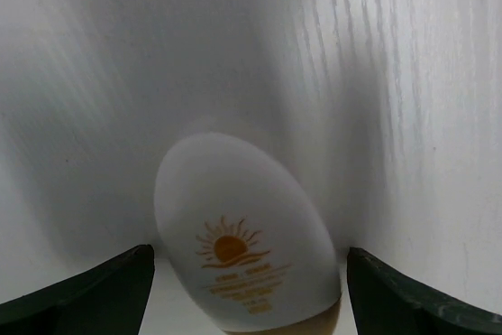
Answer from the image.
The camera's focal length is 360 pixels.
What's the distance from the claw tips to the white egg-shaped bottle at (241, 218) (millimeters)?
Distance is 32 millimeters.

